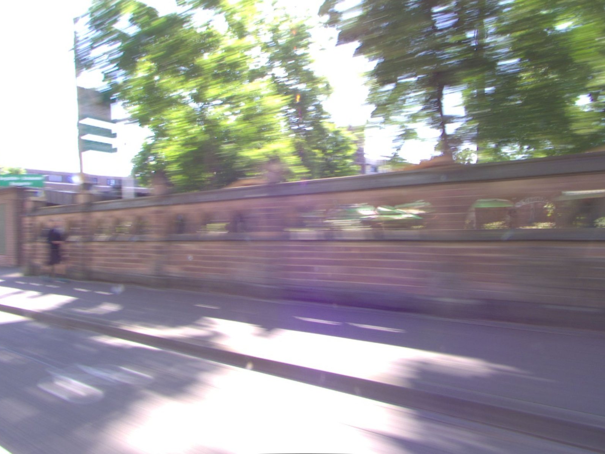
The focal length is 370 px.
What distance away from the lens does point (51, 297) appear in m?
8.83

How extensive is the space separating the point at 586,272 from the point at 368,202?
3.19 meters

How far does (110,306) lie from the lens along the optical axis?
7.56m

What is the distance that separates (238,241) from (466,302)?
15.3ft

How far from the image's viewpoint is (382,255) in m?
6.26

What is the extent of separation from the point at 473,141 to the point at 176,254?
23.6 ft

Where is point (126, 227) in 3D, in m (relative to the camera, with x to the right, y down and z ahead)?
(-5.69, 0.01, 12.00)

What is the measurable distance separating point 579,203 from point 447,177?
1717 millimetres

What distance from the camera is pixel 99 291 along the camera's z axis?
9.29 meters

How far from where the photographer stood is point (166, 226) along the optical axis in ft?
30.5

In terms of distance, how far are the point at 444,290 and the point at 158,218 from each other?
6975 mm

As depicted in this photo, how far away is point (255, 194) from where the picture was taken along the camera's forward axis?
780cm

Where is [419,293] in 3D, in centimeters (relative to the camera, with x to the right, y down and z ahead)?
(188, 103, 593)

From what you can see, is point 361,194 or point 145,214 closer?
point 361,194

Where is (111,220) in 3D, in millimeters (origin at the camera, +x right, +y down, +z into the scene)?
(-5440, -170, 10594)

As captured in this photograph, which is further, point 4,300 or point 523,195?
point 4,300

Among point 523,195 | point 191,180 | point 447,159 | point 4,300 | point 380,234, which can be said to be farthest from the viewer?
point 191,180

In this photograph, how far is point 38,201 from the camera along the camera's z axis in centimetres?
1322

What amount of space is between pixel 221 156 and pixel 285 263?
616 cm

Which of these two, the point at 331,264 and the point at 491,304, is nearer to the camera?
the point at 491,304

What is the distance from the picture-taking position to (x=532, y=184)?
5179 mm

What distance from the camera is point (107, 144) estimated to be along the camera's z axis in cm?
1067

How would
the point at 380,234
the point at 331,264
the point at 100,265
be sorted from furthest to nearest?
the point at 100,265, the point at 331,264, the point at 380,234
